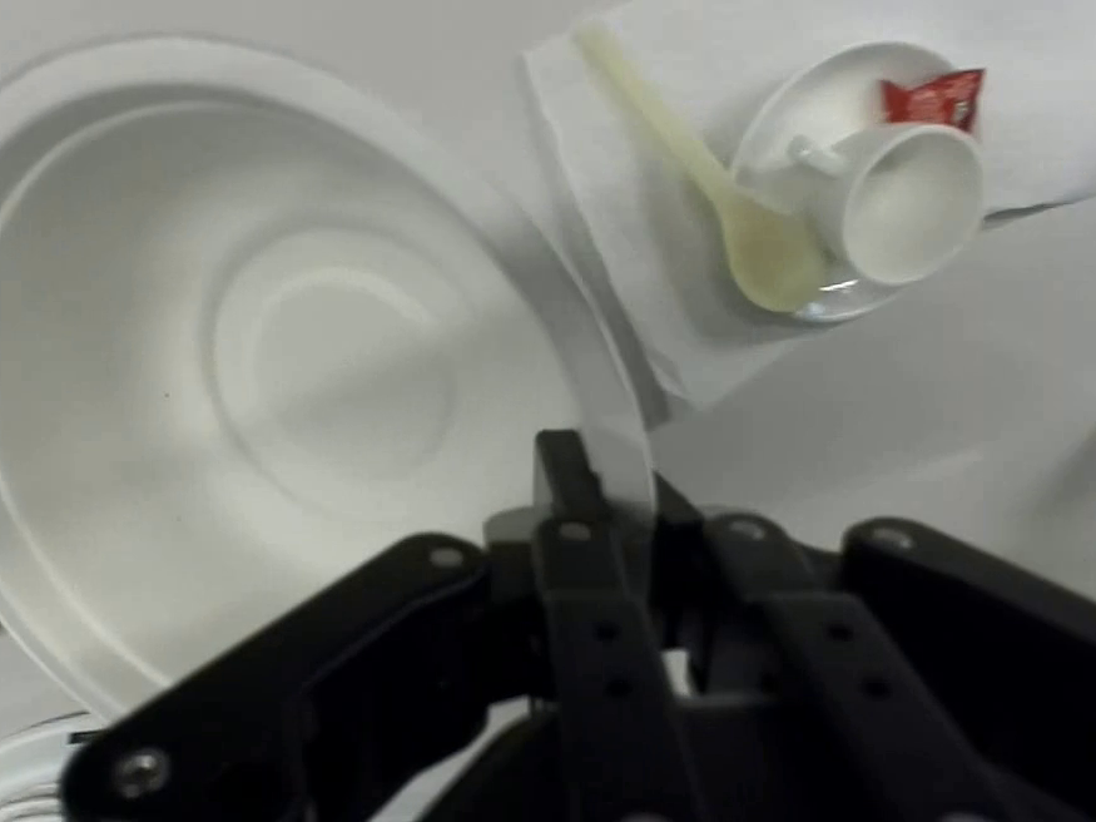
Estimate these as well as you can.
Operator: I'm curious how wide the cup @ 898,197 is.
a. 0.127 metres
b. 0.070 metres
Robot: b
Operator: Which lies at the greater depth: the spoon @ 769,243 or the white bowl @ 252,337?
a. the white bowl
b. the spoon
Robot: b
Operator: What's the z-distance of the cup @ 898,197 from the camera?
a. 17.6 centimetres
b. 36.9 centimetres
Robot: b
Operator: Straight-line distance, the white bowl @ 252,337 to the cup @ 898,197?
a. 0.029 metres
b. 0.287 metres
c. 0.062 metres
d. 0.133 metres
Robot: b
